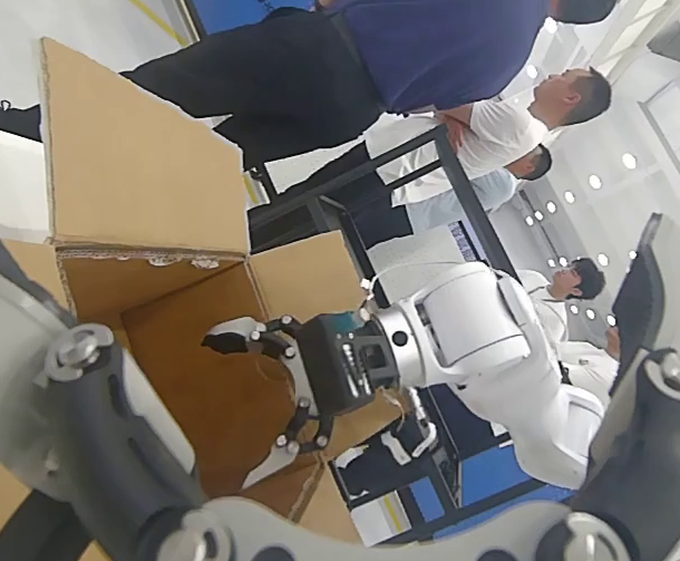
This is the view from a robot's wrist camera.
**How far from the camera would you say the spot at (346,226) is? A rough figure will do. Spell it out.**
one hundred fifty centimetres

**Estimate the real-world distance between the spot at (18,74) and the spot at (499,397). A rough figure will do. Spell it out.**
one hundred seventy-five centimetres

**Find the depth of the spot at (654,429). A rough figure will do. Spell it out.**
seven centimetres

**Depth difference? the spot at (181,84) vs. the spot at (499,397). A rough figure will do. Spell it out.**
seventy-four centimetres

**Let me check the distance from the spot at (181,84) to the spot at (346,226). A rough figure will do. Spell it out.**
fifty-seven centimetres

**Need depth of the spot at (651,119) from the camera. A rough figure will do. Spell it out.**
five hundred ninety-two centimetres

